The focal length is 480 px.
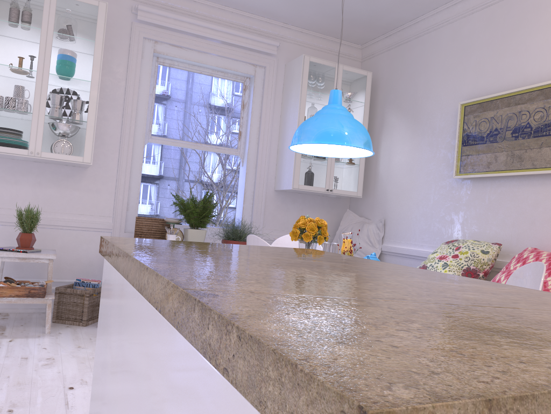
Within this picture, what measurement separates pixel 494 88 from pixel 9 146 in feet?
12.2

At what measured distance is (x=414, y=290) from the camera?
675 millimetres

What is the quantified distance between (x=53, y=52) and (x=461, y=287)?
3748 mm

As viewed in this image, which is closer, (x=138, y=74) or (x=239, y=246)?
(x=239, y=246)

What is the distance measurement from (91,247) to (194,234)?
963 mm

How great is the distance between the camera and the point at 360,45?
526 cm

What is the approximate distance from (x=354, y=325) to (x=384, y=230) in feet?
14.7

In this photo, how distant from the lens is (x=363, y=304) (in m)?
0.51

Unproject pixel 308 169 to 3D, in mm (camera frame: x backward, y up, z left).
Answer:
(-4639, 364, -322)

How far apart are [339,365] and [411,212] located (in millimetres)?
4309

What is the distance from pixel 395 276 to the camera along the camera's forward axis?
0.85 metres

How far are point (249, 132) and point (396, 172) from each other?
152 centimetres

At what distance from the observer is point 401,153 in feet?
15.2

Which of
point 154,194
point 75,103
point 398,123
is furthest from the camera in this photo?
point 154,194

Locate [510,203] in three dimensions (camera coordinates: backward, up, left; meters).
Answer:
(-3.48, 0.03, -1.72)

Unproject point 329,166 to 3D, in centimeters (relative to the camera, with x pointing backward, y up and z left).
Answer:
(-474, 40, -54)

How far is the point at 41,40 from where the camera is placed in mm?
3620

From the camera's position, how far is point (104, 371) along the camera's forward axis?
0.97 metres

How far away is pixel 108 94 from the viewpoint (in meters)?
4.21

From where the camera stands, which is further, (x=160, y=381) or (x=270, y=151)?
(x=270, y=151)

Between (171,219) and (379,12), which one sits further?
(379,12)

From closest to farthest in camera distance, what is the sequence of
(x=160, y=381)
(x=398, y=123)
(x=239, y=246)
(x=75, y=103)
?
(x=160, y=381) < (x=239, y=246) < (x=75, y=103) < (x=398, y=123)

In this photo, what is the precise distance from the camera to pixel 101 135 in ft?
13.7
